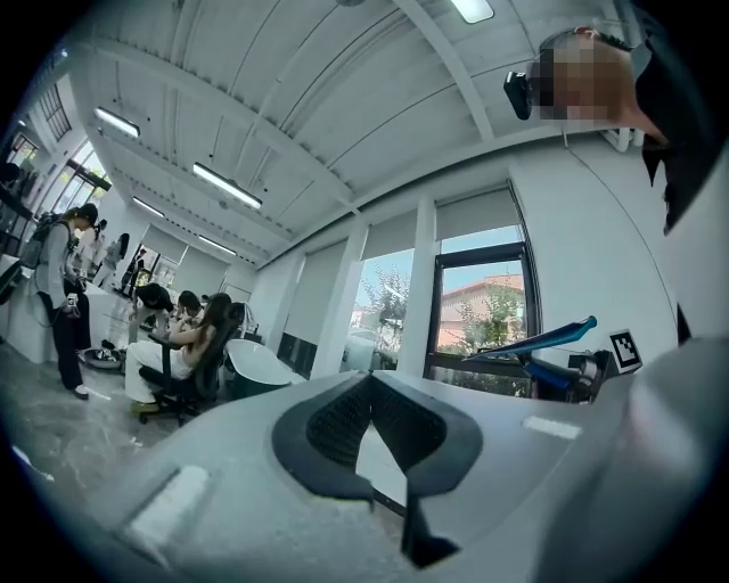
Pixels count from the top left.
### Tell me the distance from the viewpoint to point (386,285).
186.0 centimetres.

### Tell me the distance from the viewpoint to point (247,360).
156.7 centimetres.

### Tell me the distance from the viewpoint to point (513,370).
79.6 centimetres.

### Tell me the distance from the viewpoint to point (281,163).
176.7 centimetres.

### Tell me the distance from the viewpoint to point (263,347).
224.2 centimetres.

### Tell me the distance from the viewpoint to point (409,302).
119.4 centimetres.

